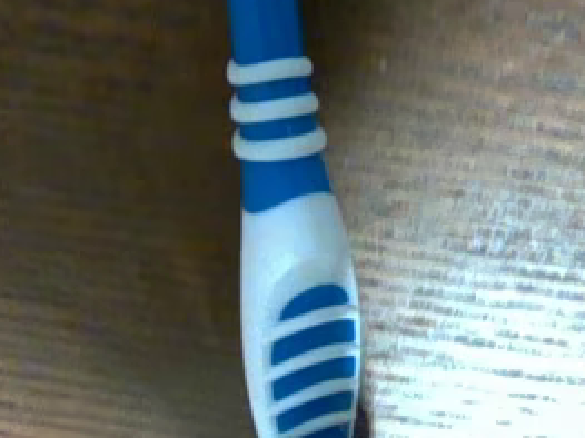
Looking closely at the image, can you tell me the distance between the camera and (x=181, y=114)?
0.079 metres

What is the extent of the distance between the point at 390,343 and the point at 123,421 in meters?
0.037

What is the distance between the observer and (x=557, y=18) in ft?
0.244

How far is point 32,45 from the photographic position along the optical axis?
0.251 feet

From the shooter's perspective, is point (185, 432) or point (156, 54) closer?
point (156, 54)

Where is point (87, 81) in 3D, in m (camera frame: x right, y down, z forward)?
(-0.022, -0.015, 0.078)

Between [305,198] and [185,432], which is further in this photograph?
[185,432]

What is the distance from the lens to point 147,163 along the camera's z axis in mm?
81

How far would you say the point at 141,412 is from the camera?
3.76 inches

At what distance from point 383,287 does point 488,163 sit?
1.9cm

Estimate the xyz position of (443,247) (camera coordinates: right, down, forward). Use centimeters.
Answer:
(1.8, 0.3, 8.5)

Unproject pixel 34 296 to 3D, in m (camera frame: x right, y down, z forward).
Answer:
(-0.032, 0.010, 0.089)

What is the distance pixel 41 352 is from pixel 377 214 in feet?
0.152

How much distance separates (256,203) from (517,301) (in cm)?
3.6

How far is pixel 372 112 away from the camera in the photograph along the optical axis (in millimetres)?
79

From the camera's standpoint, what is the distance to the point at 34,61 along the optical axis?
7.7cm

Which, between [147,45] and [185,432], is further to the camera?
[185,432]

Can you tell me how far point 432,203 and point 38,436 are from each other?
2.42 inches

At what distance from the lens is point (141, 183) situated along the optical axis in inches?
3.25

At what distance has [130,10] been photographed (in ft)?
0.245

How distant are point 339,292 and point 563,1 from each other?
0.124 ft
